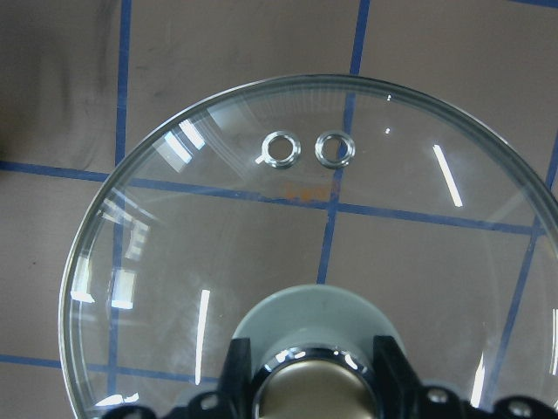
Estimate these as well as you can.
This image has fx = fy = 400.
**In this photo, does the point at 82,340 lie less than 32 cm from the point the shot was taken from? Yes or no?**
Yes.

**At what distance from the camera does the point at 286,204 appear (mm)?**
Around 435 mm.

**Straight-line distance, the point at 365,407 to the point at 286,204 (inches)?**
Around 12.5 in.

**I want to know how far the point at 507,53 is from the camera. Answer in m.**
Around 0.417 m.

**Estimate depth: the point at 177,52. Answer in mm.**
Around 411 mm.

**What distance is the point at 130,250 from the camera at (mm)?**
Around 218 mm.

